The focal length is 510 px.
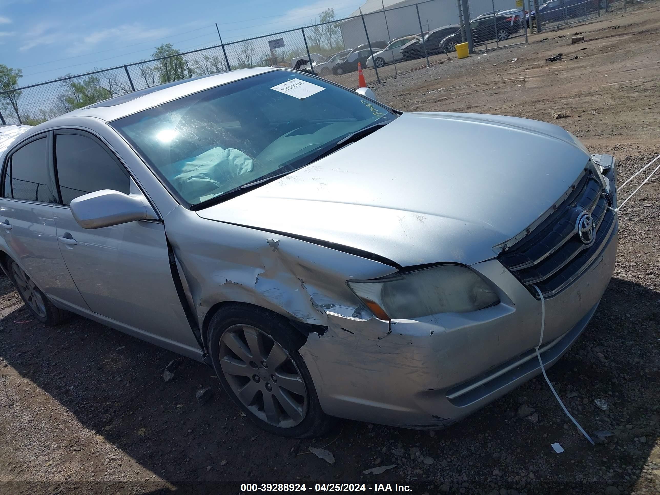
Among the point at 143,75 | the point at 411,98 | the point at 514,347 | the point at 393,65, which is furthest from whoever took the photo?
the point at 393,65

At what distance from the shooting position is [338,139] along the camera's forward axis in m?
3.05

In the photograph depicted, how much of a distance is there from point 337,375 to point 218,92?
2090 millimetres

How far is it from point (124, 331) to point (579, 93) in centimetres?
794

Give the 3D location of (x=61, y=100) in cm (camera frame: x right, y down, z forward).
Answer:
(-780, -427, 1473)

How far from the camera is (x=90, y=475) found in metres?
2.74

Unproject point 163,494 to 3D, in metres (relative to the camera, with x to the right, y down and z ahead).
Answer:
(-0.82, 1.21, 2.48)

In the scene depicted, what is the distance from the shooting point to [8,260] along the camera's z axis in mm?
4613

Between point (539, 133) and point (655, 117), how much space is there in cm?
410

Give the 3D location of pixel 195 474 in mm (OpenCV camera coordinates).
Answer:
(-673, 1137, 2543)

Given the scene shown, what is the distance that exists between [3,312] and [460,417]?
5211 mm

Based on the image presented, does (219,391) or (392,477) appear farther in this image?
(219,391)

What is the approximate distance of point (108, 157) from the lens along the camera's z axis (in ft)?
9.59

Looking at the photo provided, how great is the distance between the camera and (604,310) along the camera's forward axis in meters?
2.87

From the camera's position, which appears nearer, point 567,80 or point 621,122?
point 621,122

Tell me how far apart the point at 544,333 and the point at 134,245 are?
207 cm

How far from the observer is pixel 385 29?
157 ft

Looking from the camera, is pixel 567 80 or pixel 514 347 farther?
pixel 567 80

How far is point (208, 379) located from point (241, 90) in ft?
6.26

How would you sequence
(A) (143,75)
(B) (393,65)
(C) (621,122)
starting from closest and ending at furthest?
(C) (621,122)
(A) (143,75)
(B) (393,65)

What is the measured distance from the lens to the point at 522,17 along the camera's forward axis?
77.3ft

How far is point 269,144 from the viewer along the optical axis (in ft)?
9.73

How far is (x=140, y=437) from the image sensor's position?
2928 millimetres
